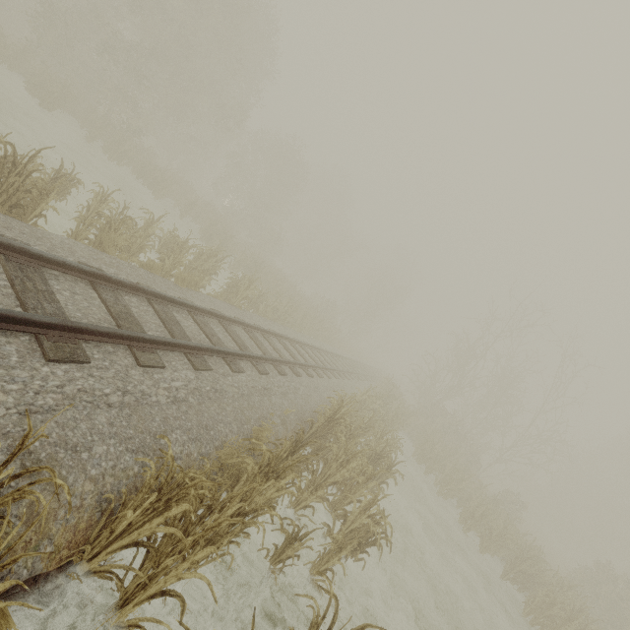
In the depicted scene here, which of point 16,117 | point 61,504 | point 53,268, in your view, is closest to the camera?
point 61,504

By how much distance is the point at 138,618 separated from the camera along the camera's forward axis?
283 cm

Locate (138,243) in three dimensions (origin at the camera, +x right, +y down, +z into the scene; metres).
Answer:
(-5.17, -2.09, 9.21)

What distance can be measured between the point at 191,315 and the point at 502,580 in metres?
15.7

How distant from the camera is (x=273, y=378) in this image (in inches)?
335

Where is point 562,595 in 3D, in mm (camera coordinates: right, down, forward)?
(9640, 10905, 12266)

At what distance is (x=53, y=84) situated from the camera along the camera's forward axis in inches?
639

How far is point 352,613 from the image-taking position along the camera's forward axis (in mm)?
5613

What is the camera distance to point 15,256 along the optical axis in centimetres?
433

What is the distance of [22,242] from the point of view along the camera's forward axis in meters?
4.72

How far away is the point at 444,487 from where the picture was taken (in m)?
15.1

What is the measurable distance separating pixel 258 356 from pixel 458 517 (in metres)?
14.2

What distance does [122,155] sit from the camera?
723 inches

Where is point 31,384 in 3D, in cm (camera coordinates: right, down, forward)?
(-287, 70, 318)

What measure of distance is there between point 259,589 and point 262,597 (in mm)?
103

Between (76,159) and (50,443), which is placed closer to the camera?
(50,443)

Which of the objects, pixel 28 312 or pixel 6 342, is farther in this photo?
pixel 28 312

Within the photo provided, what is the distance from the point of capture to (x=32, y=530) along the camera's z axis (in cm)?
260

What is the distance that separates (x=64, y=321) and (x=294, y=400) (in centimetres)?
613

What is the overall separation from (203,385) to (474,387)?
24.7m

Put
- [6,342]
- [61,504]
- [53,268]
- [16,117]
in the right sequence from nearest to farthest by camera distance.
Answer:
[61,504]
[6,342]
[53,268]
[16,117]

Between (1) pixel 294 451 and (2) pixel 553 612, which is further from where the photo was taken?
(2) pixel 553 612
